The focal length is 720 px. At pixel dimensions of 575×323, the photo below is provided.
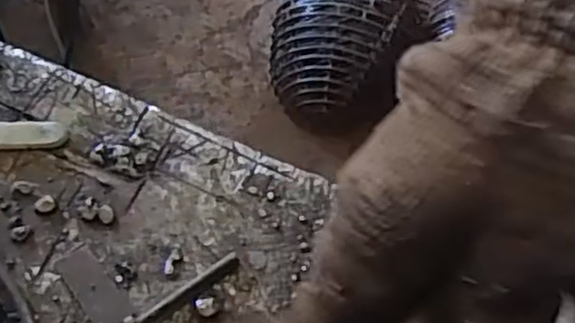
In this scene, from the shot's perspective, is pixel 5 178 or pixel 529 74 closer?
pixel 529 74

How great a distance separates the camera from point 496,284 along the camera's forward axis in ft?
0.68

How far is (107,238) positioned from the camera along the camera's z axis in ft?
1.01

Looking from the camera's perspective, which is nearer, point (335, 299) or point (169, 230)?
point (335, 299)

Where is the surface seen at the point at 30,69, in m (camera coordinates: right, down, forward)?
(-0.125, -0.044, 0.346)

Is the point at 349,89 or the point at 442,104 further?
the point at 349,89

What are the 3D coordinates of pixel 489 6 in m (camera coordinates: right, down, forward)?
(0.061, -0.047, 0.226)

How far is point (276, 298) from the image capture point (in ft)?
0.98

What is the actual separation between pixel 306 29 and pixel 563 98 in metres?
1.17

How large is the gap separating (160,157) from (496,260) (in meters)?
0.17

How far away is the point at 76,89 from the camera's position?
34.1cm

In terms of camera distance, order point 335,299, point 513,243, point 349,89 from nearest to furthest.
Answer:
point 513,243, point 335,299, point 349,89

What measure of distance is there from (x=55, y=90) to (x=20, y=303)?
105mm

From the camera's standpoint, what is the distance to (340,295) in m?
0.23

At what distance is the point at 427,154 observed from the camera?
0.21 meters

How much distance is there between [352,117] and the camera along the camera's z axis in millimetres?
1324

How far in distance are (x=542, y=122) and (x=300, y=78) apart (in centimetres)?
115.1

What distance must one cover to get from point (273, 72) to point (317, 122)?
0.425 ft

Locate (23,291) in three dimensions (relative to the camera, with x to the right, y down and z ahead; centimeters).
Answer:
(-11.2, 5.5, 29.8)

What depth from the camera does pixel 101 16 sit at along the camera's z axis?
1.47m

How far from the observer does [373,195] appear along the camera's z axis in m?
0.22

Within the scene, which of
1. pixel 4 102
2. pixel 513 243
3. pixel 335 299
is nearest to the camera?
pixel 513 243

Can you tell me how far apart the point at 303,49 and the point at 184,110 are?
25.5cm
